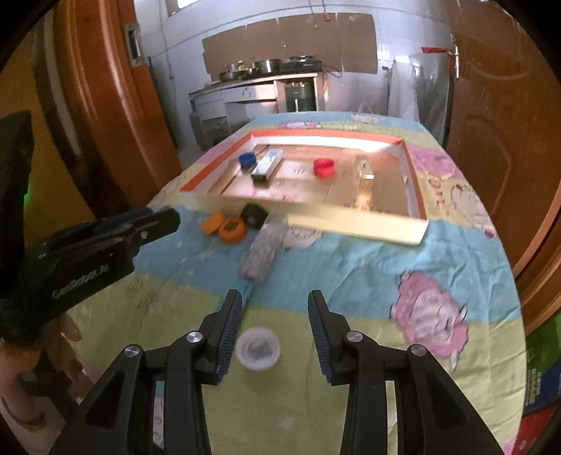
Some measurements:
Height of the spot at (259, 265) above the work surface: 1.5 cm.
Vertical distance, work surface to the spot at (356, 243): 0.0 cm.
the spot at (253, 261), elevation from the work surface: 1.6 cm.
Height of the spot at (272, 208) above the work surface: 2.1 cm.
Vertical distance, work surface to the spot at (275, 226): 1.5 cm.
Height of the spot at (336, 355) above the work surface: 7.3 cm.
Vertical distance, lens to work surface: 15.6 cm.
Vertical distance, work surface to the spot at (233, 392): 0.0 cm.
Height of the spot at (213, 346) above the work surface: 8.1 cm.
